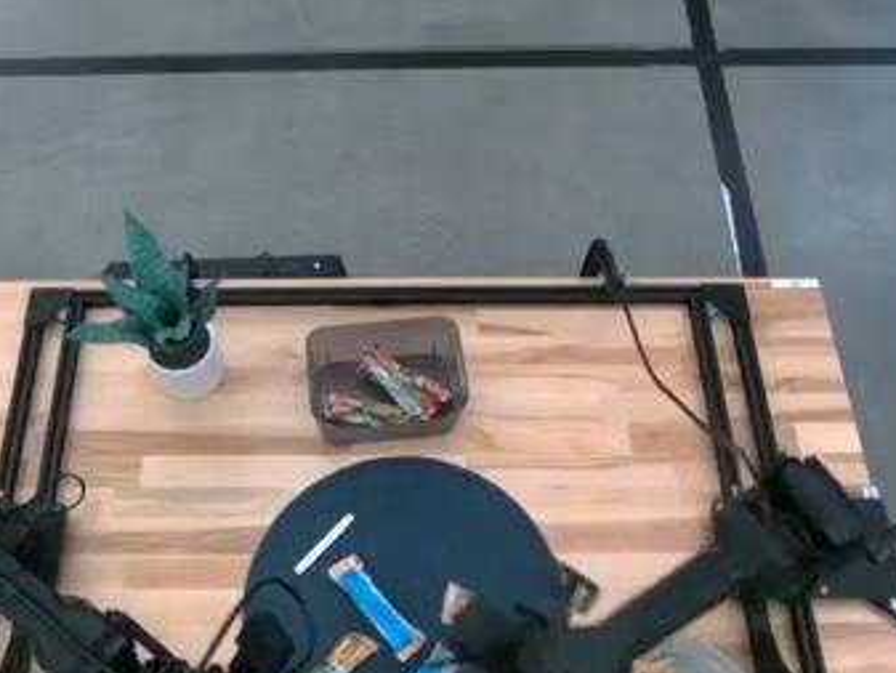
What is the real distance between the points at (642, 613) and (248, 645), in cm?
37.2
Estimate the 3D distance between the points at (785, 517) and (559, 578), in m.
0.21
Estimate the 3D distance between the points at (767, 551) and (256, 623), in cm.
45.6
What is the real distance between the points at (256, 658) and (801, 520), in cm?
48.9
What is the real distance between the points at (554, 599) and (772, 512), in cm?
21.8
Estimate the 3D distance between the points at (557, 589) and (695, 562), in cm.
19.5
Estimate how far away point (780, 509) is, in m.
0.68
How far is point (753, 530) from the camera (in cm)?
62.6
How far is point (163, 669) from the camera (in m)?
0.71
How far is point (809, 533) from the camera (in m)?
0.67
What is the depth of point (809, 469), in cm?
67.3
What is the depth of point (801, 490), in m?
0.67
